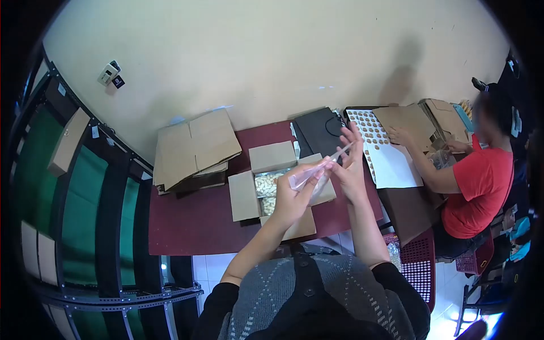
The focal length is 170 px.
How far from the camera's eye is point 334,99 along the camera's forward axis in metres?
0.868

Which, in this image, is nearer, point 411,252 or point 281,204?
point 281,204

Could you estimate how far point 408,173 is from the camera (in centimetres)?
69.1

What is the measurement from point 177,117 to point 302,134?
0.690 meters

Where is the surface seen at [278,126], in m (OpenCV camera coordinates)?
(0.018, -0.265, 0.967)

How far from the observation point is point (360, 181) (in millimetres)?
315

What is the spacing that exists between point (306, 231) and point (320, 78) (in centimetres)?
70.3

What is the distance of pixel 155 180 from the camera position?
70.4cm

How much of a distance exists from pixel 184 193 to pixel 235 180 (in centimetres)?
34.3

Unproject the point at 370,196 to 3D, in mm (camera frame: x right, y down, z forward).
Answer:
(429, 105, 689)

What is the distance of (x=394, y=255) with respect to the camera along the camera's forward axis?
79.1 centimetres

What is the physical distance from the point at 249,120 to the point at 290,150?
31.9cm

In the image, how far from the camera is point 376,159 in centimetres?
74.9

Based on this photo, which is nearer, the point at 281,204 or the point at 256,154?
the point at 281,204

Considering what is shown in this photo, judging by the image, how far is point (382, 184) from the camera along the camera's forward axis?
688 mm

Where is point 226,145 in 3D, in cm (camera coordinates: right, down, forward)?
(-21.1, -11.8, 72.3)

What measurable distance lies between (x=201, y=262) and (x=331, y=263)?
1.458 meters

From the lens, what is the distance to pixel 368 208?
0.323 m

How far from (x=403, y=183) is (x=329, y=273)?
67.9cm

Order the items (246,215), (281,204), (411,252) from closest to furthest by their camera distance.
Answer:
(281,204) → (246,215) → (411,252)

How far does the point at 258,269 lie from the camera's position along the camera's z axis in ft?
0.992

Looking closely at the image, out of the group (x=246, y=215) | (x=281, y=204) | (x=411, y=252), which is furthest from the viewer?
(x=411, y=252)
